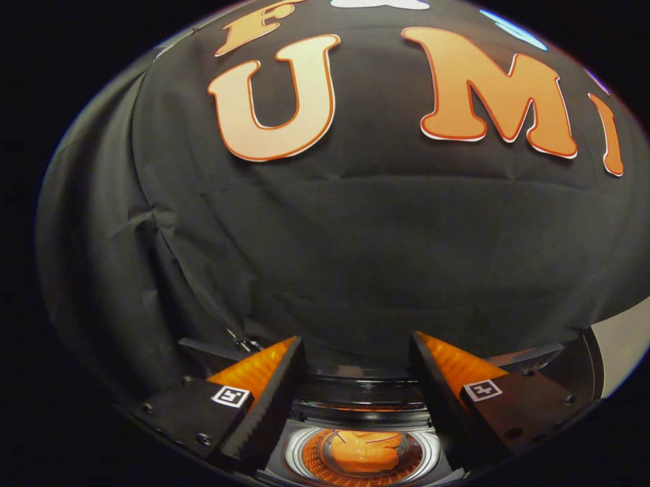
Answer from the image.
How big is the depth gap between the spot at column 340, row 314 and the spot at column 365, row 103 (mm)? Answer in a sentence.
Answer: Measured from the camera, the spot at column 340, row 314 sits behind the spot at column 365, row 103 by 255 millimeters.
Which is at less depth: the spot at column 359, row 313 or the spot at column 493, row 284? Answer in a sentence.
Answer: Comparing the spot at column 359, row 313 with the spot at column 493, row 284, the nearer to the camera is the spot at column 493, row 284.
I need to know which is nearer the camera, the spot at column 332, row 210 or the spot at column 256, row 322. Answer in a sentence.
Answer: The nearer to the camera, of the spot at column 332, row 210 and the spot at column 256, row 322, is the spot at column 332, row 210.
